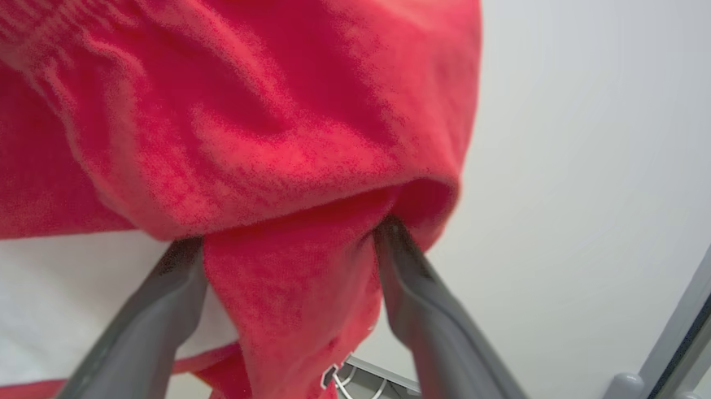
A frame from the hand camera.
Looking at this photo, what's the depth of the point at [547, 102]?
561mm
Depth reading at the point at [621, 40]?
519mm
which one is more distant the point at [303, 236] or the point at [634, 258]
the point at [634, 258]
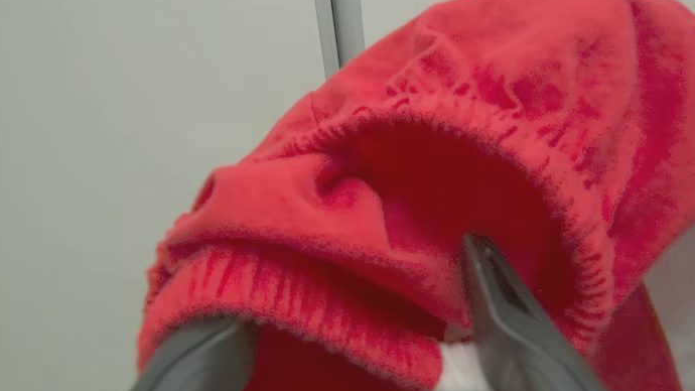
Looking at this photo, what's the depth of the point at [50, 378]?
582mm
Depth reading at the point at [514, 371]?
71mm
which one is more distant the point at [662, 210] or the point at [190, 128]
the point at [190, 128]
